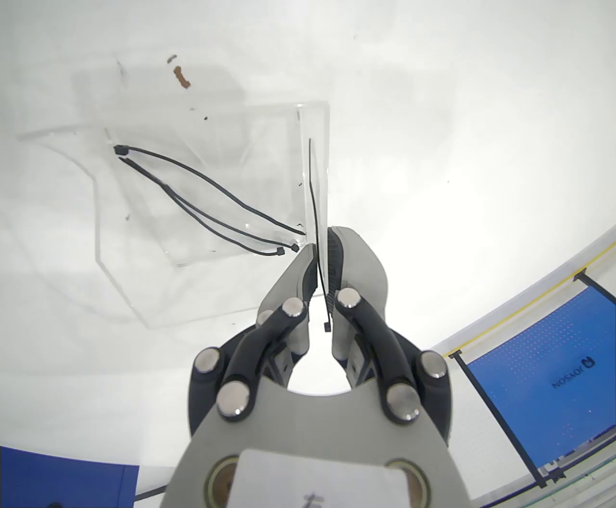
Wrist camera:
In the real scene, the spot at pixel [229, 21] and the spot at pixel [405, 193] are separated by 146 mm, point to point.
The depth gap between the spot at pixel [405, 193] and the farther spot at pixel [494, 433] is 1758 mm.
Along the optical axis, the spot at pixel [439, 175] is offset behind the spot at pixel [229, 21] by 53 mm.
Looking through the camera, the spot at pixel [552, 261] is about 262 mm away.
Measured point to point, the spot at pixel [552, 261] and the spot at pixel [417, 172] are 253 mm apart.
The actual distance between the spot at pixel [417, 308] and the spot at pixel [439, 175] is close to 146 mm.
